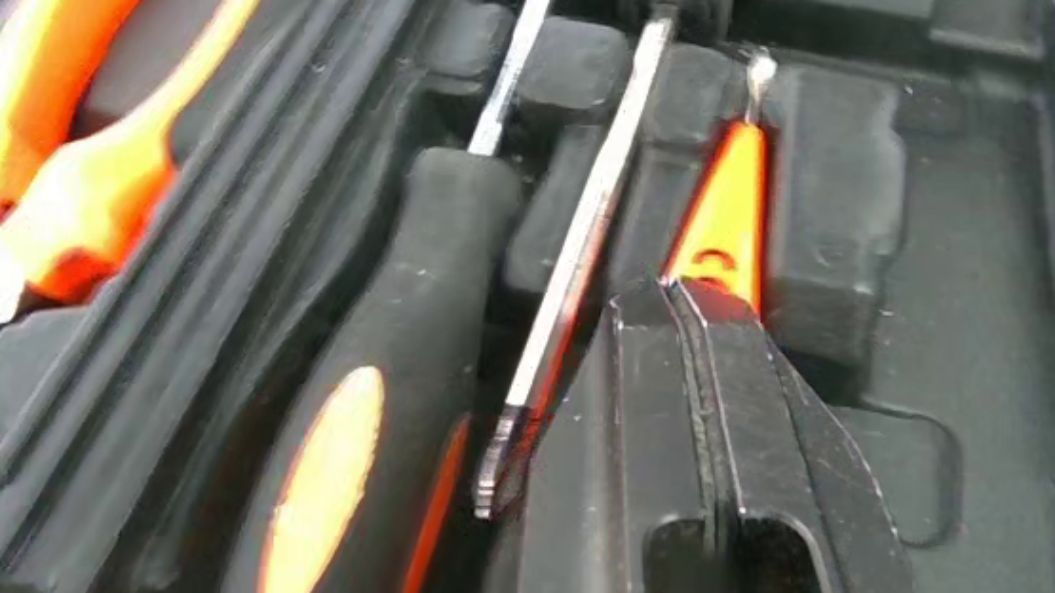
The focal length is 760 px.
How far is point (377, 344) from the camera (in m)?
0.099
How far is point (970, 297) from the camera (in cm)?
12.2
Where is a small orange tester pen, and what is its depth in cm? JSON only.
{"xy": [725, 204], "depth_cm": 11.3}
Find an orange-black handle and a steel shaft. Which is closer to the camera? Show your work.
Orange-black handle: at (362, 474), depth ~ 9.1 cm
Steel shaft: at (592, 244), depth ~ 11.3 cm
Compare the depths: 9.1 < 11.3
Answer: orange-black handle
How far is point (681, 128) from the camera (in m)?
0.117
